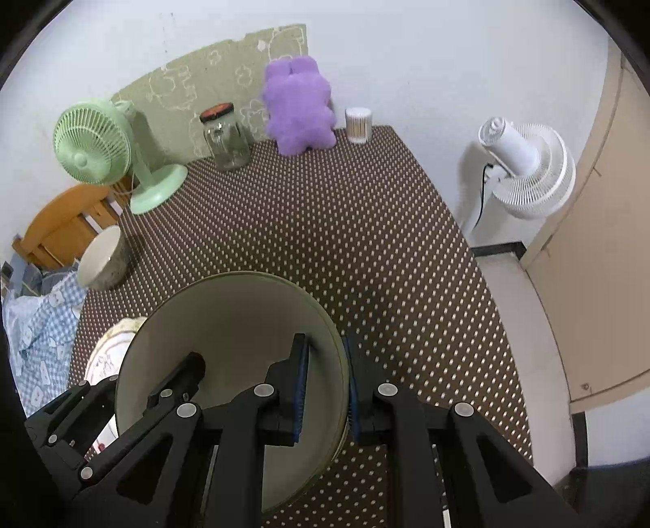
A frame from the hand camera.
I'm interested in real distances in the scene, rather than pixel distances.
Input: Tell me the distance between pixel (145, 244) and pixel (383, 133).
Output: 22.2 inches
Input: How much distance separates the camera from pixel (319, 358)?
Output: 4.1 inches
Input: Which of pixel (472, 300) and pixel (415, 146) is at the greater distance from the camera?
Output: pixel (415, 146)
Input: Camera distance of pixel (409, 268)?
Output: 11.9 inches
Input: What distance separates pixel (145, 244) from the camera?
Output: 15.4 inches
